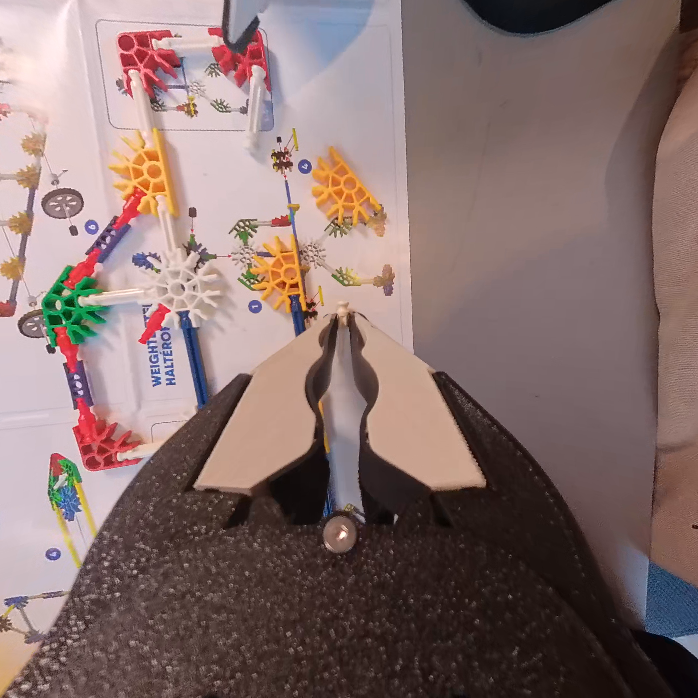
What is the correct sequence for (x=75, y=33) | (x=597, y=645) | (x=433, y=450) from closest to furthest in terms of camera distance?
(x=597, y=645), (x=433, y=450), (x=75, y=33)

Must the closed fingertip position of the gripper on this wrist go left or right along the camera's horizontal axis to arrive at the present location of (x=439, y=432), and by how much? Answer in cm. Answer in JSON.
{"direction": "right", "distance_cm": 2.3}

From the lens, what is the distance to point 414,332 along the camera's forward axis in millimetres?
161

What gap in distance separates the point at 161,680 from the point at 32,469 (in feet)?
0.559

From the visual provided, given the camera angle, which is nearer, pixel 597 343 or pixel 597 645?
pixel 597 645

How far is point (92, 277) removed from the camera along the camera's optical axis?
0.139 m

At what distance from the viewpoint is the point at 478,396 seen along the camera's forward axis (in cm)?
16.8

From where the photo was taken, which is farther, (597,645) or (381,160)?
(381,160)

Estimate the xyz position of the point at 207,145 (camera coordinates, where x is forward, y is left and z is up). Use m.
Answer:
(0.140, 0.068, 0.098)

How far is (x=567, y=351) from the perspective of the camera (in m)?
0.171

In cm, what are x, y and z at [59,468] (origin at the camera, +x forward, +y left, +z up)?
(14.6, 14.4, -5.9)

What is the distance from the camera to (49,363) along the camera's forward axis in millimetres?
141

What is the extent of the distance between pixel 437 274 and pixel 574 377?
104 mm

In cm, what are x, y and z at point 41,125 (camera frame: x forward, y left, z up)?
(13.2, 13.8, 10.0)

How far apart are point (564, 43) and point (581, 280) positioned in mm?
123

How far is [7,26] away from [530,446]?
1.069 feet

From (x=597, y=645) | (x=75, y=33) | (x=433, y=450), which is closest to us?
(x=597, y=645)

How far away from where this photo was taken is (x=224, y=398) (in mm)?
86

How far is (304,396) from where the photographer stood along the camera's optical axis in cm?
8.7

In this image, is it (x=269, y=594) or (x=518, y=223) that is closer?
(x=269, y=594)

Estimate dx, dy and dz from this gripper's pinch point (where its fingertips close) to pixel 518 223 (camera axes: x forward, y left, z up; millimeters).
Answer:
(8, -93, 55)

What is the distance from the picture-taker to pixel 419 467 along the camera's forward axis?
6.8cm

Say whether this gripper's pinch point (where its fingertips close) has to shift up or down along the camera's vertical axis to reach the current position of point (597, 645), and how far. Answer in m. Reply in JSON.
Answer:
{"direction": "down", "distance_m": 0.055}

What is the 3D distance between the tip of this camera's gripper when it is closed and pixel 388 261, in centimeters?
3.9

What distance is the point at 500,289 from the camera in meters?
0.163

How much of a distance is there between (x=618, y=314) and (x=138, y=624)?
0.236 meters

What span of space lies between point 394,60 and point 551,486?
0.633 ft
